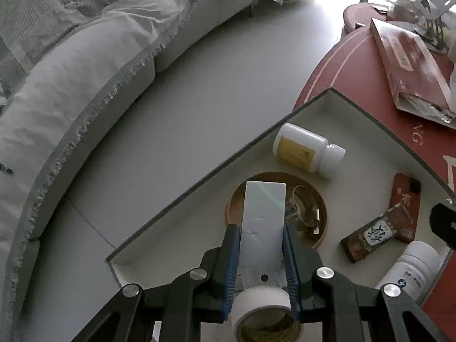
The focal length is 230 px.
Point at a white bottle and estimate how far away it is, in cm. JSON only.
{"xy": [306, 150], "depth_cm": 19.3}
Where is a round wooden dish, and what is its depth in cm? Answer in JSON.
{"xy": [234, 211], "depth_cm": 17.8}
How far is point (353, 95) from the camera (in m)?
0.274
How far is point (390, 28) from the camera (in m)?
0.347
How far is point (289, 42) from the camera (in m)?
1.107
